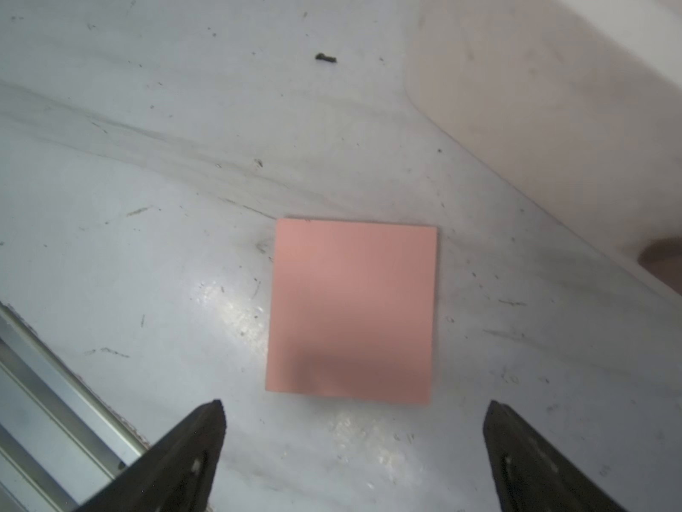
How far off is the surface at (177,373) from whoever took this picture? Tell me briefly.

I'd estimate 5.8 in.

Depth estimate for the surface at (365,123), please. Tell me briefly.

The surface at (365,123) sits about 5.7 in away.

Is the surface at (640,400) located more distant from the camera compared to the surface at (567,105)? True or false?

true

Tell me the distance between the camera and the surface at (673,21). Tell me briefly.

Somewhere near 2.5 in.

What's the distance between the surface at (277,348) and the surface at (640,400)? Tell me briefly.

That's roughly 6.9 in.

How far are the surface at (177,373) and the surface at (673,21) from each other? Tell me briefly.

About 8.3 in.

What's the distance to the surface at (227,182) from the camera position? Tell me briefly.

I'd say 5.9 in.

Looking at this photo, what's the depth of the surface at (277,348)? Tell me briefly.

I'd say 5.6 in.

